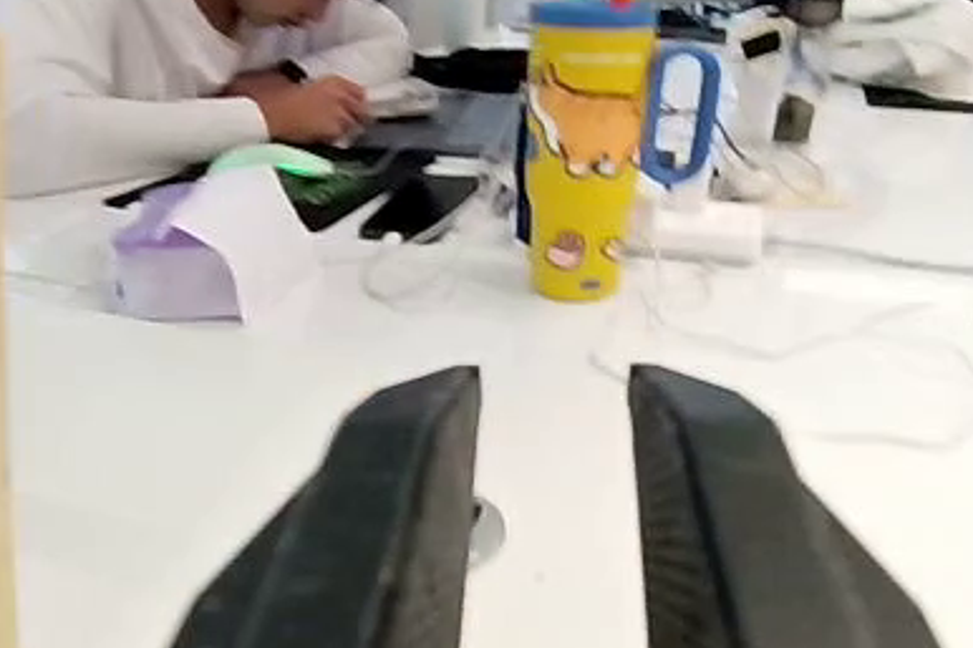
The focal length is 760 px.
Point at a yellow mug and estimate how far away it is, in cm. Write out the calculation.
Location: (596, 61)
Opposite edges: (605, 296), (629, 10)
Size in the image = sqrt((629 - 605)^2 + (296 - 10)^2) = 287 px
Real size: about 19.9 cm
Depth = focal length * real size / size in the image = 760 * 19.9 / 287 = 52.7 cm
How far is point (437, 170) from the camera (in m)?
0.89
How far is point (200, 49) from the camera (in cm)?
102.4
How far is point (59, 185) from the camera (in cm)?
78.6
